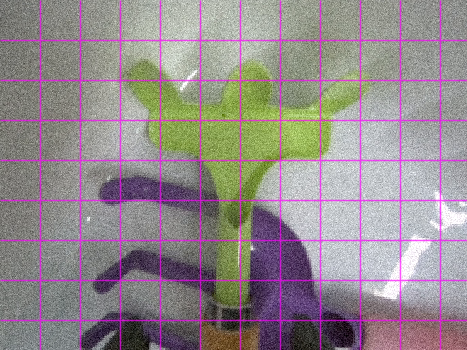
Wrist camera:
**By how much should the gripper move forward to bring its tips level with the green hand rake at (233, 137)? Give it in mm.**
26 millimetres

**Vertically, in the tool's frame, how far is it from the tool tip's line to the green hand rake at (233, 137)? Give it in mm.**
Up: 60 millimetres

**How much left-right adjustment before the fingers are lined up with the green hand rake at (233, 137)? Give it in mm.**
Right: 5 millimetres

